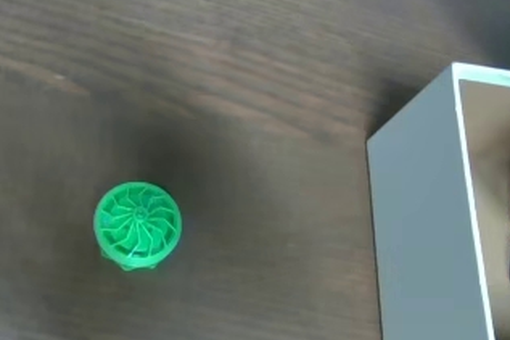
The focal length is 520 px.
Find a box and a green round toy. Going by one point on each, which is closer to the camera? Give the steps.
Box: pixel (494, 128), depth ≈ 34.5 cm
Green round toy: pixel (137, 219), depth ≈ 30.5 cm
Comparison: 30.5 < 34.5
Closer to the camera: green round toy
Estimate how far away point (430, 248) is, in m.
0.298
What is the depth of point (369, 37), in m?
0.422
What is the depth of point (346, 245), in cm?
36.1
